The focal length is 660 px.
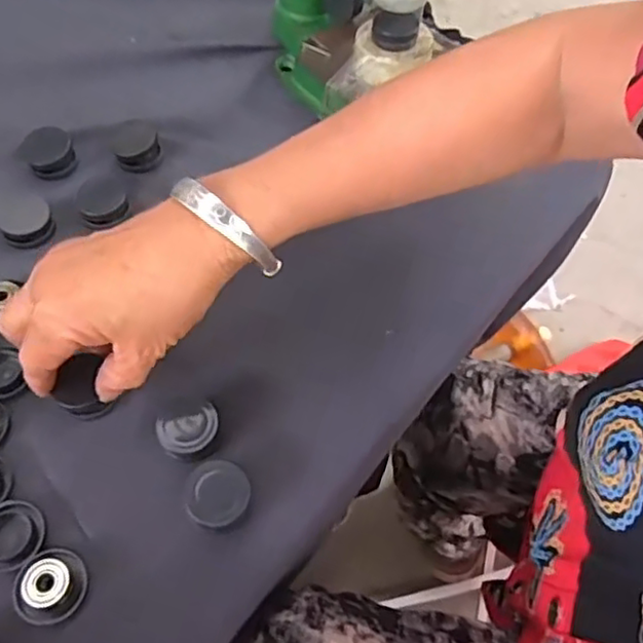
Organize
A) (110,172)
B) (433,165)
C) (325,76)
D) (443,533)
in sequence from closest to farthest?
(433,165), (110,172), (325,76), (443,533)

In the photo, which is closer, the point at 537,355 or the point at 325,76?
the point at 325,76

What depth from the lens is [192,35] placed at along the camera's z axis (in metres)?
0.547

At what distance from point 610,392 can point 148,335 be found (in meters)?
0.219

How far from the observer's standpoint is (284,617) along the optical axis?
0.353 m

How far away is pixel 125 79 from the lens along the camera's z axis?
20.57 inches

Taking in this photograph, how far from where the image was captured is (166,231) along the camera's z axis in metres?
0.306

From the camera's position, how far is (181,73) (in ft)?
1.732

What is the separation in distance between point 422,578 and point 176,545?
0.520 metres

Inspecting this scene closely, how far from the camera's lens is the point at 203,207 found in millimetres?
305

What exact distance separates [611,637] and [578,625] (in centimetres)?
3.0

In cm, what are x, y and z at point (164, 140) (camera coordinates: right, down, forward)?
(-11.5, -13.3, 48.6)

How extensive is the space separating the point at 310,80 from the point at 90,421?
0.304 meters

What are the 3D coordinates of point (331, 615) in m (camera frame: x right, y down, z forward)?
(0.005, 0.154, 0.345)

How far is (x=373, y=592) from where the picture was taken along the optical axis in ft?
2.536

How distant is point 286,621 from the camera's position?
1.149 ft

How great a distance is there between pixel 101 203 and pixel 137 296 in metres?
0.161

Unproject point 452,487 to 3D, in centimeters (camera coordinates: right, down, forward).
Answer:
(10.0, 12.6, 50.3)

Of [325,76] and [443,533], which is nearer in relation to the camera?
[325,76]

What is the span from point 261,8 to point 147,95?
137mm

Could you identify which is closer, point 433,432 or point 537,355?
point 433,432

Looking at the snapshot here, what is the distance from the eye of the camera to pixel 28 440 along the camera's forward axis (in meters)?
0.361

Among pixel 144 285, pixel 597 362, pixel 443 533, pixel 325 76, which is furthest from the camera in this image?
pixel 597 362
